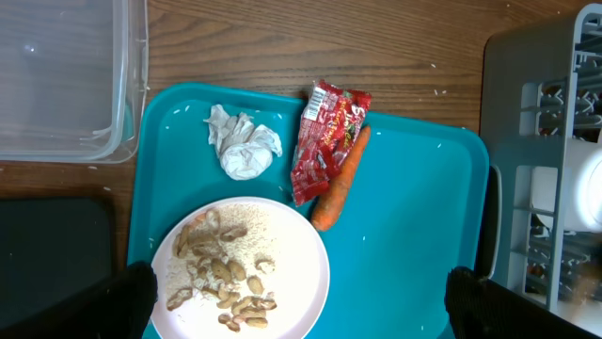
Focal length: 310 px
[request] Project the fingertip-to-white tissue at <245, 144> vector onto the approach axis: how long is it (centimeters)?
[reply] 20.7 centimetres
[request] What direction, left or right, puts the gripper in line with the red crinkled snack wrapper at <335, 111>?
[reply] right
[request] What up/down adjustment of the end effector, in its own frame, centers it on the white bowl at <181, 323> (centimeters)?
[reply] down 20.9 centimetres
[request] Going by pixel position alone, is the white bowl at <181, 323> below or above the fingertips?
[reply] below
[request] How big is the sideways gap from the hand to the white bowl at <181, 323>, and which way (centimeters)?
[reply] left 12.4 centimetres
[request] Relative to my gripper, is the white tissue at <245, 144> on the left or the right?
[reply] left
